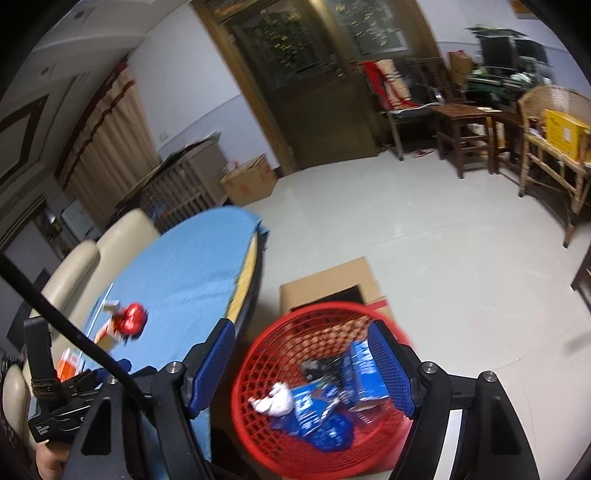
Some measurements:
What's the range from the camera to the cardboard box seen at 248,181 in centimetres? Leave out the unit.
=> 217.8
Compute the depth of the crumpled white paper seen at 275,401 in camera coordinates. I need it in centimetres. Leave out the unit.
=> 27.8
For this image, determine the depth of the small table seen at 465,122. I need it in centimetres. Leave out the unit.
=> 97.5
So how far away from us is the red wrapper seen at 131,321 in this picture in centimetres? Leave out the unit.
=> 36.5
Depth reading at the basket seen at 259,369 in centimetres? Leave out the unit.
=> 31.2
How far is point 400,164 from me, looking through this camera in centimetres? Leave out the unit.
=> 172.7
